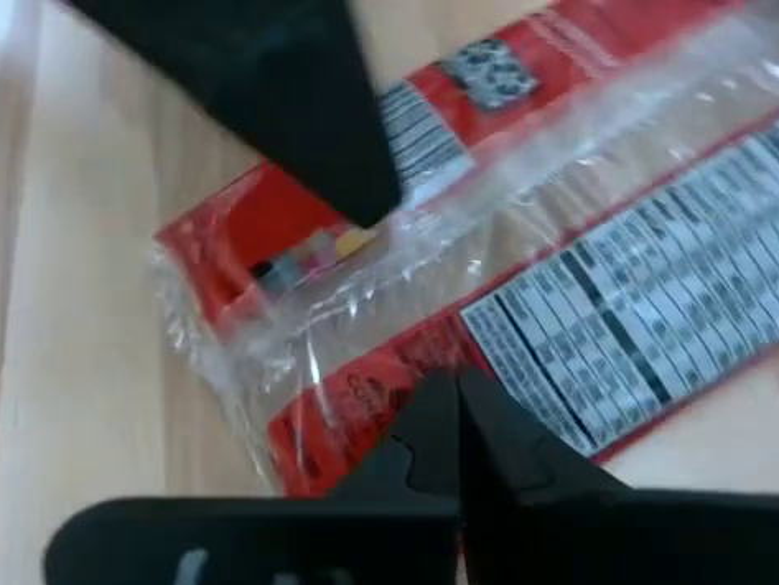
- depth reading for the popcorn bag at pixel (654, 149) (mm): 106
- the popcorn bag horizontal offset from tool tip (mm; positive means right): 40
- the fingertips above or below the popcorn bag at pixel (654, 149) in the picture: below
